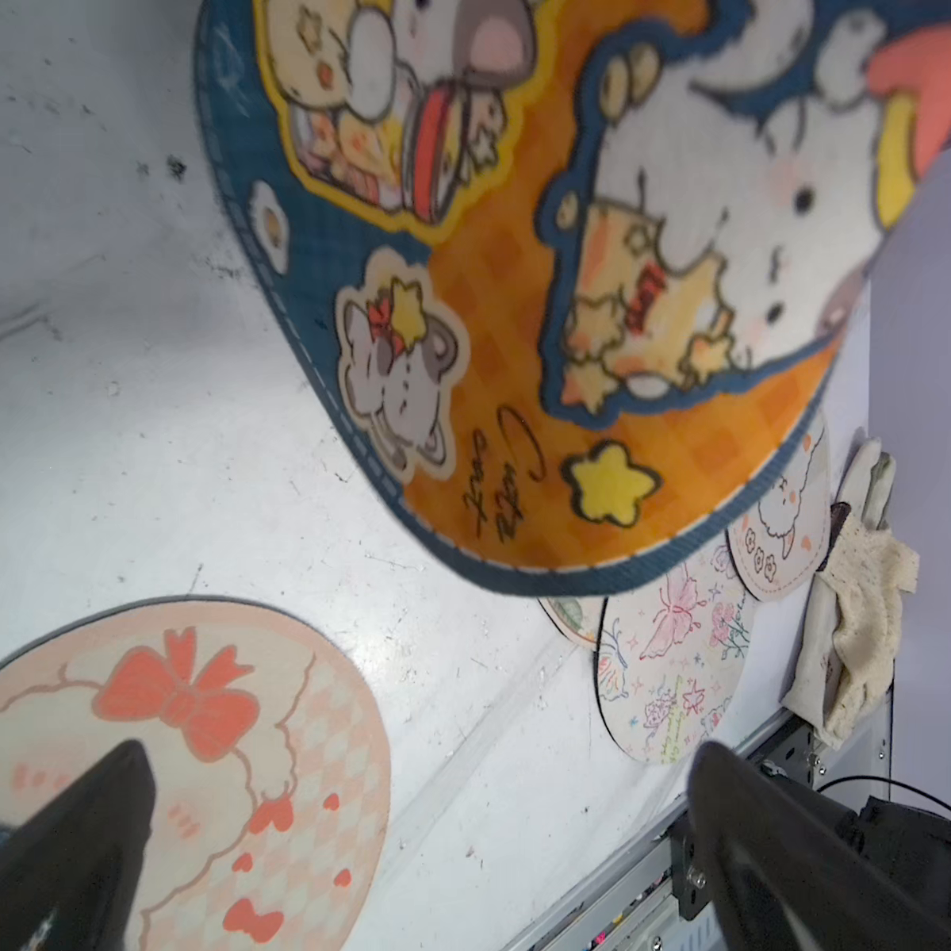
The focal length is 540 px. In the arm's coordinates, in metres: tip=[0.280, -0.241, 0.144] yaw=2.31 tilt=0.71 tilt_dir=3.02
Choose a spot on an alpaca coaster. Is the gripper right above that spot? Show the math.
Alpaca coaster: at (781, 533)
Where the gripper would land: (248, 605)
Error right in the image ≈ 0.417 m
Error up in the image ≈ -0.008 m (as if seen from straight overhead; perspective puts the point's pixel above the landing spot)
Image right, in the arm's axes = (cos(yaw), sin(yaw)) = (cos(2.31), sin(2.31)) = (-0.674, 0.739)
Image up, in the arm's axes = (-sin(yaw), cos(yaw)) = (-0.739, -0.674)
Move = error right · image right + error up · image up = 0.417 · (-0.674, 0.739) + (-0.008) · (-0.739, -0.674) = (-0.275, 0.314) m
Target = tip + move = (0.280, -0.241) + (-0.275, 0.314) = (0.005, 0.073) m
Length of the move = √((-0.275)² + 0.314²) = 0.417 m
Lined up (within 0.02 m)? 0.417 ≥ 0.02, so no
